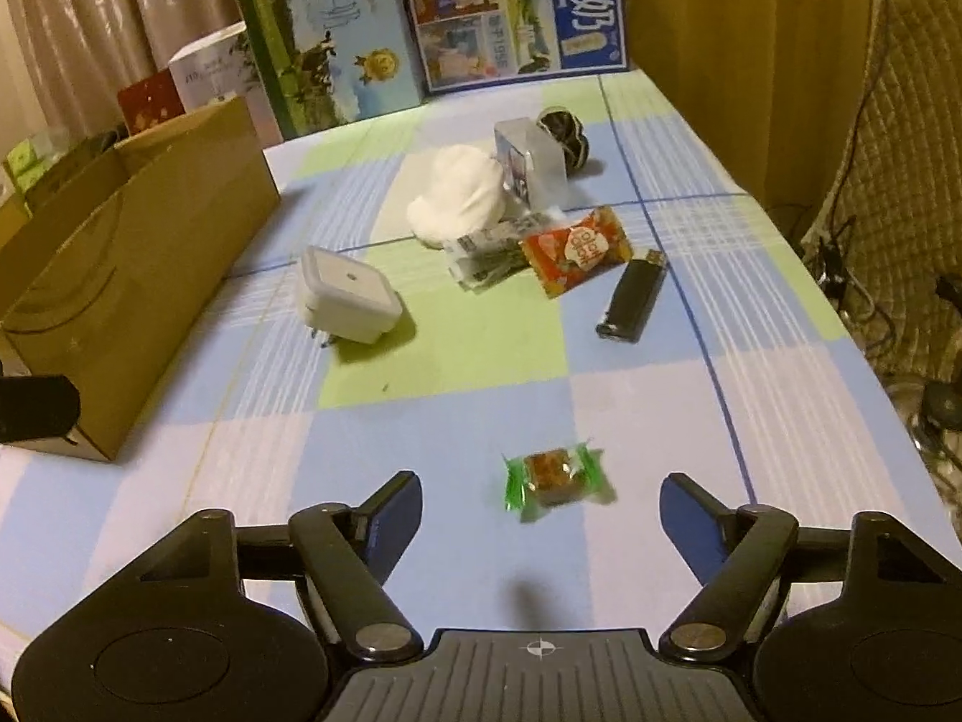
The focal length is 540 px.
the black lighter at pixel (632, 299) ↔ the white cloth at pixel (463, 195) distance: 16 cm
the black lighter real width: 3 cm
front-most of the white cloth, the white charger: the white charger
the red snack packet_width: 4 cm
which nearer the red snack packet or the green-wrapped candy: the green-wrapped candy
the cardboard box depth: 32 cm
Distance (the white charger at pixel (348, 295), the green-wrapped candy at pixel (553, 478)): 16 cm
